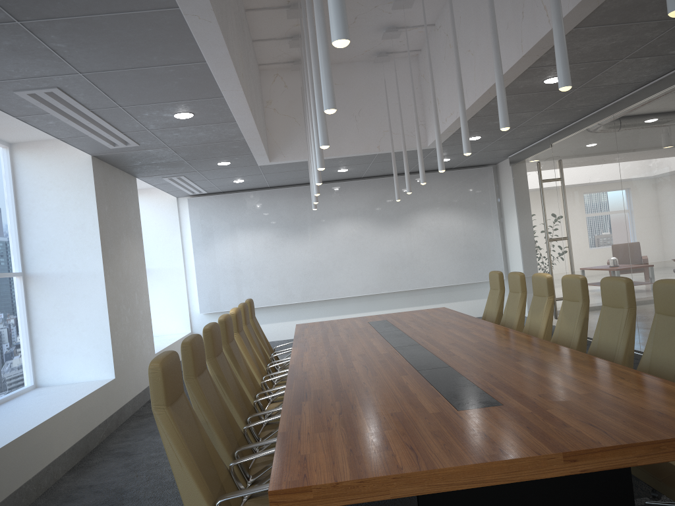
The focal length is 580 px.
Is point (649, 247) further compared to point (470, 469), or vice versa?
point (649, 247)

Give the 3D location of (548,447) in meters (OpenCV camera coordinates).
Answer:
(0.93, 0.86, 2.57)

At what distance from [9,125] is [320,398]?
516 centimetres

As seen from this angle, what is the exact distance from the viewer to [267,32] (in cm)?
797

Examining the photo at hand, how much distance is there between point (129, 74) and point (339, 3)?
312 cm

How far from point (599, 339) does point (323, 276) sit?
306 inches

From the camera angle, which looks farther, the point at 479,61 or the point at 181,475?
the point at 479,61

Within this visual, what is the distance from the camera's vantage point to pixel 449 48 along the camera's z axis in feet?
25.3

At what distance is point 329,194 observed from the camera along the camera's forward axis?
1252cm

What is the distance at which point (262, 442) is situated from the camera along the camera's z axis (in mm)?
3763

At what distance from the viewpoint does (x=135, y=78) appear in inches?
191

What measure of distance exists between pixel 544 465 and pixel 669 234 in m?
5.59

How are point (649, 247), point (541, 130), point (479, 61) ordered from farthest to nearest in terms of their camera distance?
1. point (541, 130)
2. point (649, 247)
3. point (479, 61)

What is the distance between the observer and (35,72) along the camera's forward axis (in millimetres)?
4501

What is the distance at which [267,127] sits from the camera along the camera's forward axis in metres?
9.49

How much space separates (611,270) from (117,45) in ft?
23.6

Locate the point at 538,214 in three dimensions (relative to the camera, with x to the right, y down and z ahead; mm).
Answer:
(3717, -714, 10826)

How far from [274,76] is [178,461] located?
761 centimetres

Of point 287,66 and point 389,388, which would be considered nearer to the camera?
point 389,388

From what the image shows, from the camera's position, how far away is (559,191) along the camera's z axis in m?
9.84

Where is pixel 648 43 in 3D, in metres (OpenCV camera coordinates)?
(2.92, -1.96, 5.48)

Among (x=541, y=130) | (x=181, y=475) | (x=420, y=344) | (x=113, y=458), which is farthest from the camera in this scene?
(x=541, y=130)

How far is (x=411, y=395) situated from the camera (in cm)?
376
